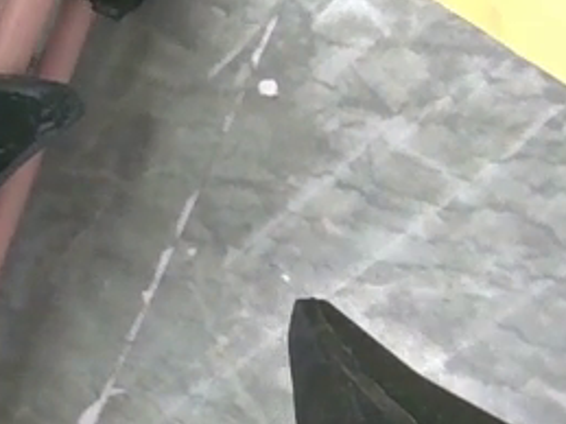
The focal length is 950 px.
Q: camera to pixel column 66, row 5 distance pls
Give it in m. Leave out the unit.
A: 0.310
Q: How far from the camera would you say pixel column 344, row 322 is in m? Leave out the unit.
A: 0.134
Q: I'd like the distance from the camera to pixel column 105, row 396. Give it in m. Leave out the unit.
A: 0.341
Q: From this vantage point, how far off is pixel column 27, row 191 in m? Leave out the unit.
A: 0.337
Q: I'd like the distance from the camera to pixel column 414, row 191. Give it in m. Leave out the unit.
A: 0.285
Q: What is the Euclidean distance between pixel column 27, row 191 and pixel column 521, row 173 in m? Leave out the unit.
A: 0.170
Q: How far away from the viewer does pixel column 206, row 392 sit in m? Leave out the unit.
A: 0.320
